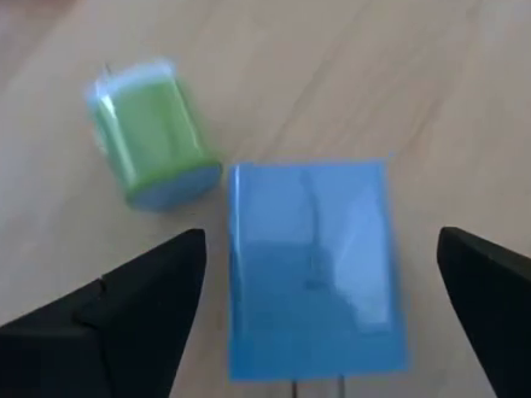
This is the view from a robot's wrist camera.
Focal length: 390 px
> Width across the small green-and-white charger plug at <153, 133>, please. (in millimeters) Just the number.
26
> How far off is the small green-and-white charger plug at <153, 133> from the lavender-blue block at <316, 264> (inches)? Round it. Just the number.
2
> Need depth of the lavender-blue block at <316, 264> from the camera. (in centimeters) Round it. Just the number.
10
